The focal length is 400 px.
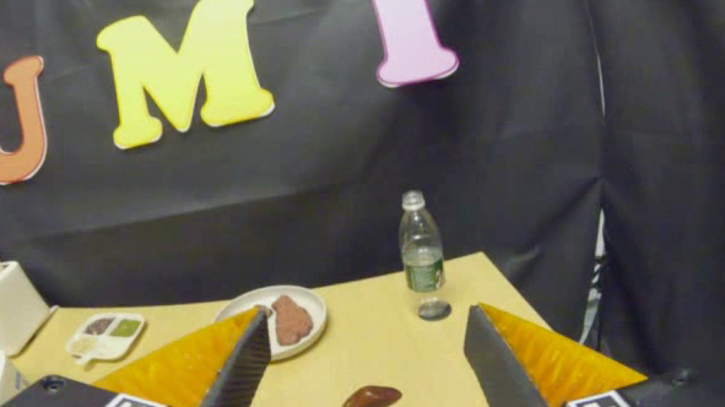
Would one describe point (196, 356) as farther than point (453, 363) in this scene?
No

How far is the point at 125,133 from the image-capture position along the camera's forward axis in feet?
2.289

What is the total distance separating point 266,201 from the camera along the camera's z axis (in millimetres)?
759

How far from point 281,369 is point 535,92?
770mm

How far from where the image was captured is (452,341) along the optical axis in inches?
20.42

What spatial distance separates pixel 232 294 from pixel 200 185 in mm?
276

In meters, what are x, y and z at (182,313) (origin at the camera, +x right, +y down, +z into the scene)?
(-0.348, 0.251, 0.690)

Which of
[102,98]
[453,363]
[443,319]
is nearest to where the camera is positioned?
[453,363]

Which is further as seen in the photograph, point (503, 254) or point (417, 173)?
point (503, 254)

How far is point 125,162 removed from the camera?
2.330ft

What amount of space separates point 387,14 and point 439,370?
704 millimetres

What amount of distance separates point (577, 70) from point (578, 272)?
579 millimetres

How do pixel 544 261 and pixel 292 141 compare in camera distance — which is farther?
pixel 544 261

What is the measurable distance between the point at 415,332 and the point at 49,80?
3.020ft

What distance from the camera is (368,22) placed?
69.4 cm

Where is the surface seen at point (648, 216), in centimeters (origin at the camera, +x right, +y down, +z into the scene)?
(62.8, 5.2, 70.7)

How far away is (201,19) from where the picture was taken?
2.180 feet

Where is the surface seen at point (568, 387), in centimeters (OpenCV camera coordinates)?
(5.6, 5.9, 8.7)

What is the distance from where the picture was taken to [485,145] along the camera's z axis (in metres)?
0.796

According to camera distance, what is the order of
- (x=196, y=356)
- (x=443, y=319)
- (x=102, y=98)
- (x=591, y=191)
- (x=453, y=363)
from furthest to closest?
(x=591, y=191) > (x=102, y=98) > (x=443, y=319) > (x=453, y=363) > (x=196, y=356)

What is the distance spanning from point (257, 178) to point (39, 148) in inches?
20.91

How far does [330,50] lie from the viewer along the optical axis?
704mm

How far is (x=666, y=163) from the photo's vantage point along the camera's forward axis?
0.629 m
